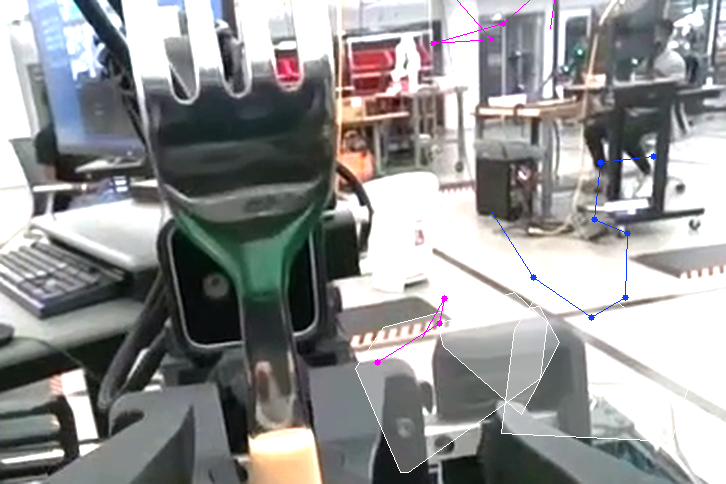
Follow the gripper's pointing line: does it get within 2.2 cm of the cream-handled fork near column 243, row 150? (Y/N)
N
